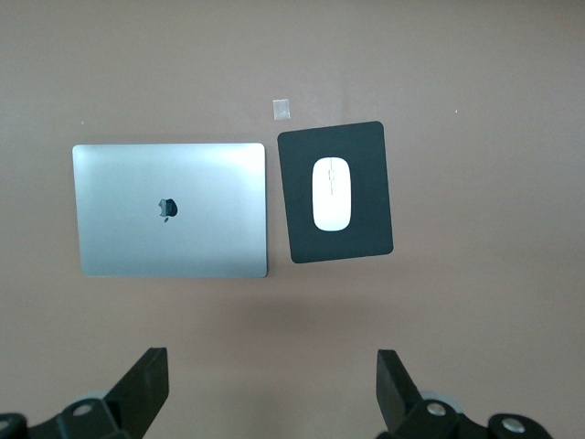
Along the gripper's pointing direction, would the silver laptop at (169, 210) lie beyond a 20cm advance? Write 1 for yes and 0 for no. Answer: 1
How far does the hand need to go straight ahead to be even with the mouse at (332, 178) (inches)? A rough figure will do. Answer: 16in.
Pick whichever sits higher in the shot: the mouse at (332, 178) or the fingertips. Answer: The mouse at (332, 178).
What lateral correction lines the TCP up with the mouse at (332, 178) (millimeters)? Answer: Right 67mm.
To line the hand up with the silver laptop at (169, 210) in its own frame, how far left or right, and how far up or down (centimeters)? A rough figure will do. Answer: Left 19cm; up 5cm.
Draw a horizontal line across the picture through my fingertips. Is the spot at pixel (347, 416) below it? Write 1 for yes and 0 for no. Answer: 1.
